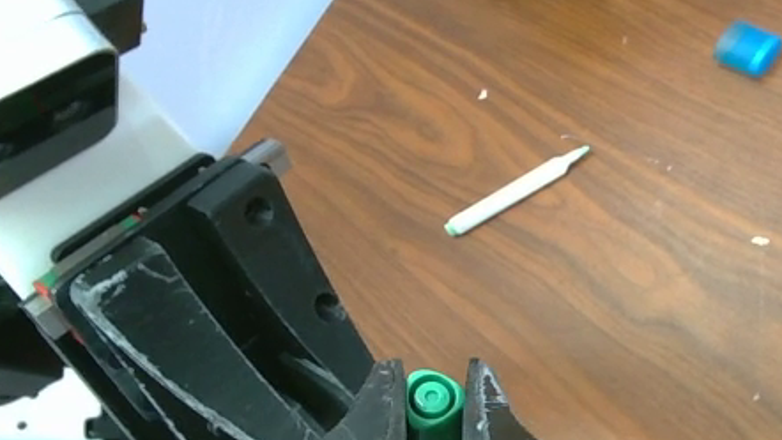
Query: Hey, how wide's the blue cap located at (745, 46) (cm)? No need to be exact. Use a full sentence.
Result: Width-wise, the blue cap located at (745, 46) comes in at 4 cm.
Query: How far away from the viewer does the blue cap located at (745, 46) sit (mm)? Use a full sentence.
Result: The blue cap located at (745, 46) sits 408 mm from the camera.
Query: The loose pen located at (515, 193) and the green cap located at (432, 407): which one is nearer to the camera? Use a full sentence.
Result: Between the green cap located at (432, 407) and the loose pen located at (515, 193), the nearer to the camera turns out to be the green cap.
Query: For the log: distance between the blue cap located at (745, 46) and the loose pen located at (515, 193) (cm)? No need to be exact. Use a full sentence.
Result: Measured in 3D, the distance from the blue cap located at (745, 46) to the loose pen located at (515, 193) is 17 cm.
